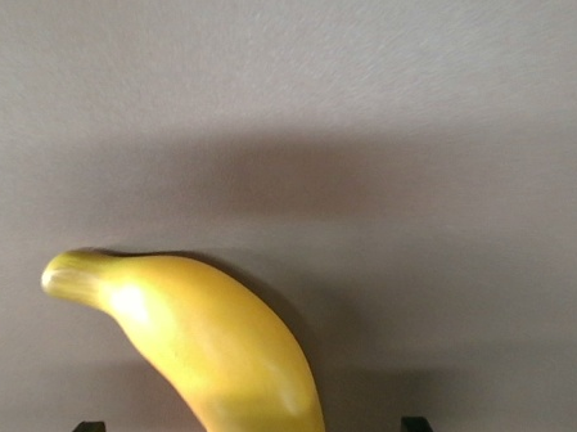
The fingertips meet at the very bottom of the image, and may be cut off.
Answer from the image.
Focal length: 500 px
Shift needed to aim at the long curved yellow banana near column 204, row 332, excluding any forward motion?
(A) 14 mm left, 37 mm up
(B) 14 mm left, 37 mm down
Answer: A
